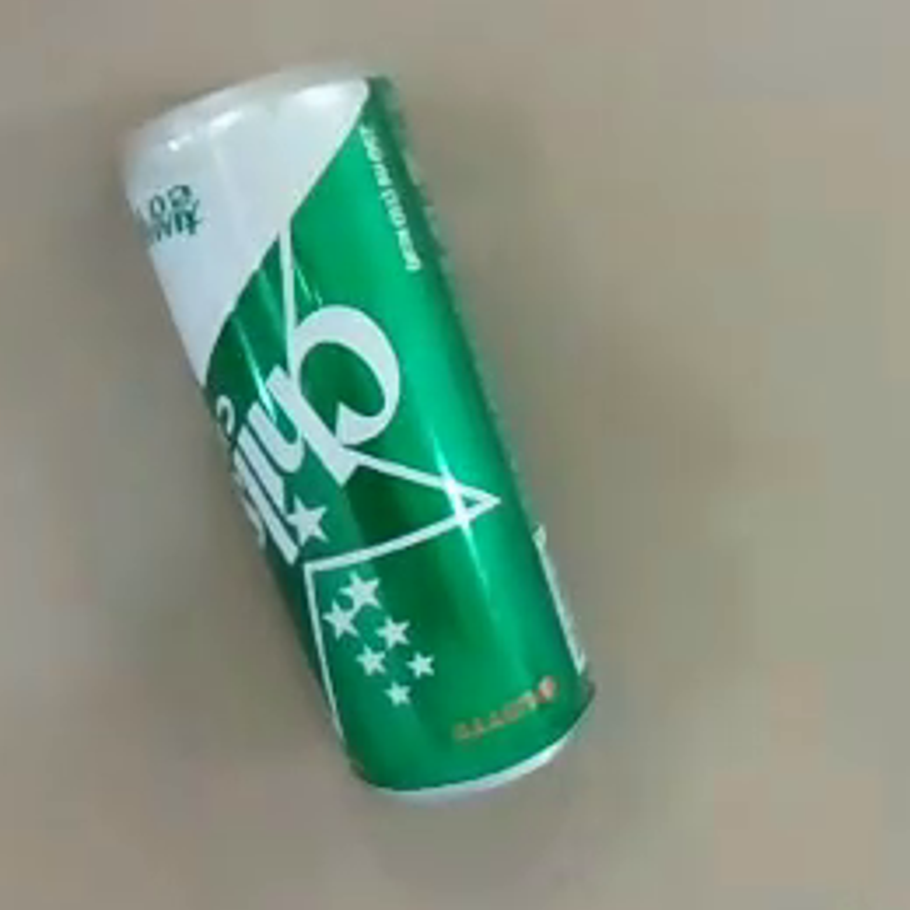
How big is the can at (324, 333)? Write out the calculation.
Actual size ≈ 13.3 cm
Edge pixels: (240, 85), (480, 787)
Size in the image = √((480 − 240)² + (787 − 85)²) = 742 px
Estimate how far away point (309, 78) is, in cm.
20.0
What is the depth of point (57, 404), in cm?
24.3
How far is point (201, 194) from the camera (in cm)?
20.2
